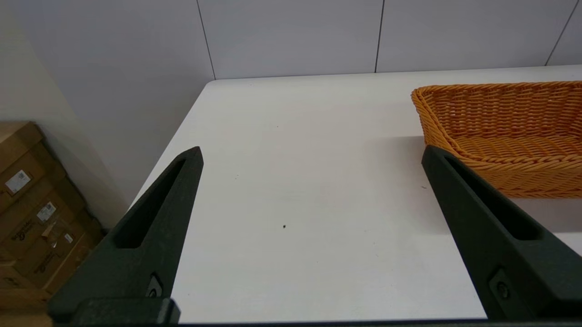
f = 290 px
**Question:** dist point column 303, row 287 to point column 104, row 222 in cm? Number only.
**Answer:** 121.1

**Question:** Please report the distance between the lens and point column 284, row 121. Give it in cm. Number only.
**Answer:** 56.1

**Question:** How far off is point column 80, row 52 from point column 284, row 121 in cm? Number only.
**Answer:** 55.3

